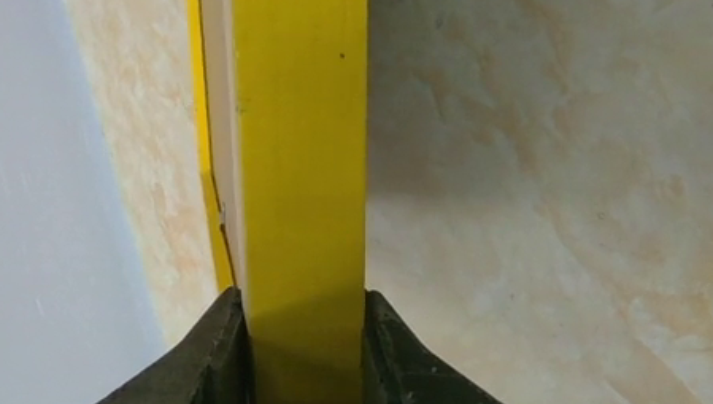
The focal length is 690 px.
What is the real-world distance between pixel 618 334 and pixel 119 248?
48.6 centimetres

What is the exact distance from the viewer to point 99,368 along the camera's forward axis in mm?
605

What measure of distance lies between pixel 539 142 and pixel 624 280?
0.059m

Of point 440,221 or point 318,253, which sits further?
point 440,221

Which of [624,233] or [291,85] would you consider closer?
[291,85]

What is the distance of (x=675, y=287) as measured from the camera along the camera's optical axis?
23.8 centimetres

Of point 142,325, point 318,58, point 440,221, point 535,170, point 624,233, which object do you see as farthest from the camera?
point 142,325

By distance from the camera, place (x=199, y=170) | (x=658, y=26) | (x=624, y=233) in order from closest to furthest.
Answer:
(x=658, y=26)
(x=624, y=233)
(x=199, y=170)

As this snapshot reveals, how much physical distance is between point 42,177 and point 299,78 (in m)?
0.566

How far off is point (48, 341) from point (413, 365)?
1.861 feet

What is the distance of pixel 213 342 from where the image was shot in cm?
10.8

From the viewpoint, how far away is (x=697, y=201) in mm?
227

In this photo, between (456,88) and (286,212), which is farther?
(456,88)

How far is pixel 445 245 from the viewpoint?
12.41 inches

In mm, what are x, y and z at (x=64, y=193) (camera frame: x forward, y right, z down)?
(609, -268, -8)

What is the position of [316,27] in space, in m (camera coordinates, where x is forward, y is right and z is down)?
(0.102, -0.006, -0.026)

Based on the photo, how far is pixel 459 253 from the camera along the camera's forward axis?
311mm

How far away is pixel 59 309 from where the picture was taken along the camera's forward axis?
592 mm

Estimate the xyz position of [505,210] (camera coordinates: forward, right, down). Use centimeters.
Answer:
(28.5, 6.0, 0.4)

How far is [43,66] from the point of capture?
0.613 m

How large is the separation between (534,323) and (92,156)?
472 millimetres

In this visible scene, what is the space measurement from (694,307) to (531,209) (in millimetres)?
68

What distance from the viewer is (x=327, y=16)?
10.2 centimetres
